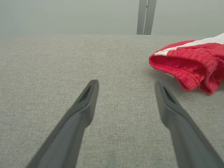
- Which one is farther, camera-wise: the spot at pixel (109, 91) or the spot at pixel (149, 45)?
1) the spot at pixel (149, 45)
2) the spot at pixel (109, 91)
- 1) the spot at pixel (149, 45)
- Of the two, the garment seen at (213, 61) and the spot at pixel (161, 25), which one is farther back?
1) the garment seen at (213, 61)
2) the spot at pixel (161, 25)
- 2) the spot at pixel (161, 25)
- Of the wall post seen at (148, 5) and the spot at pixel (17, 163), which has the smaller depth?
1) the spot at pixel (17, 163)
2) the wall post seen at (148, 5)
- 1) the spot at pixel (17, 163)
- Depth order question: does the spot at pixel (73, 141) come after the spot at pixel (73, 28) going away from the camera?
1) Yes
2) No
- 2) No
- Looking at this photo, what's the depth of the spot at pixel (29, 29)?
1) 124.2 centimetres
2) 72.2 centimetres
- 2) 72.2 centimetres
